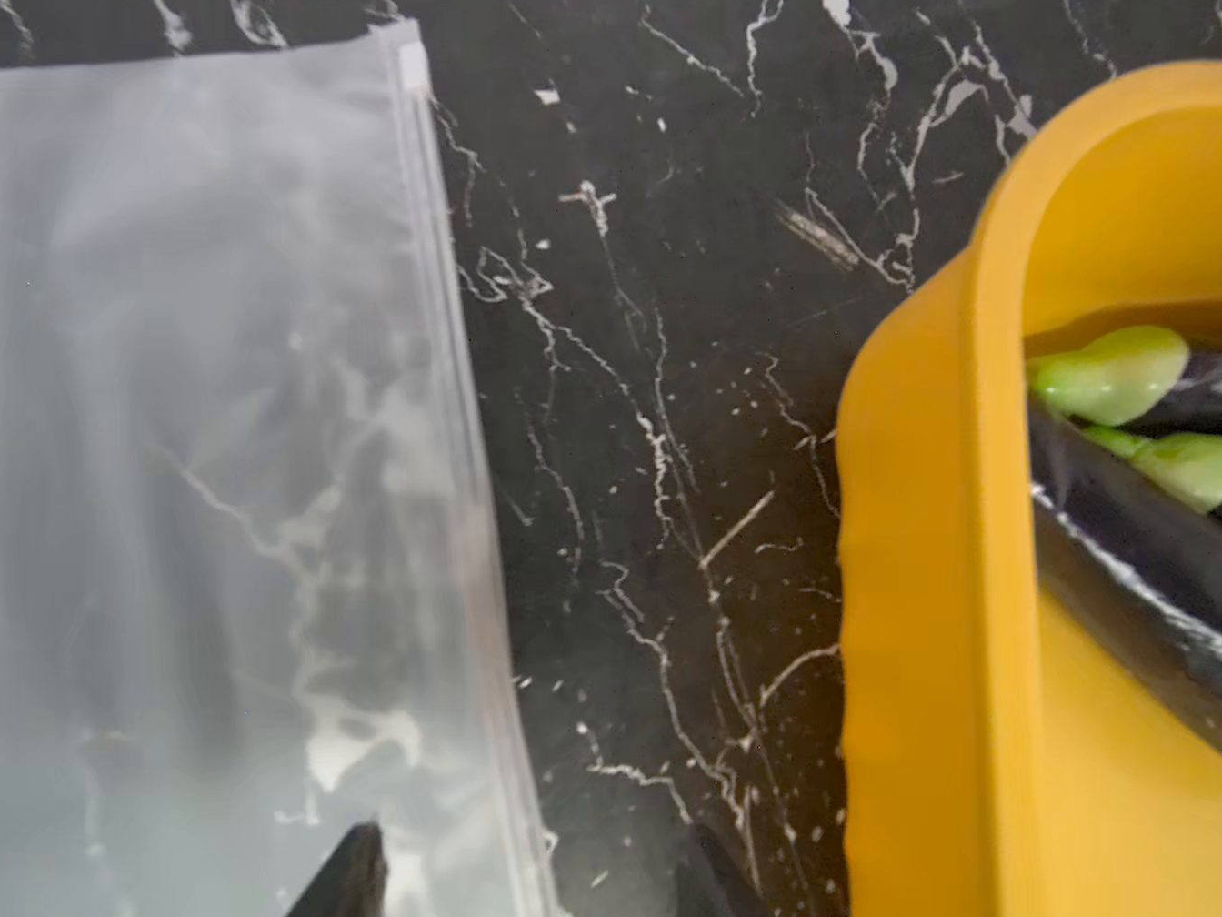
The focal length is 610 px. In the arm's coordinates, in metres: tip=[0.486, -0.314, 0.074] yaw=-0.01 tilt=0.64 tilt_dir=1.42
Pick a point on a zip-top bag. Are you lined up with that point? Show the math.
Zip-top bag: at (56, 453)
Going straight down, the gripper lands at: (507, 771)
Gap right in the picture ≈ -0.111 m
Gap up in the picture ≈ 0.073 m
Picture right, in the arm's axes = (cos(yaw), sin(yaw)) = (cos(-0.01), sin(-0.01)) = (1.000, -0.010)
Picture up, in the arm's axes = (-sin(yaw), cos(yaw)) = (0.010, 1.000)
Move = gap right × picture right + gap up × picture up = -0.111 × (1.000, -0.010) + 0.073 × (0.010, 1.000) = (-0.110, 0.074) m
Goal = tip + move = (0.486, -0.314) + (-0.110, 0.074) = (0.376, -0.240) m
Length of the move = √((-0.110)² + 0.074²) = 0.133 m
Lined up (within 0.02 m)? 0.133 ≥ 0.02, so no
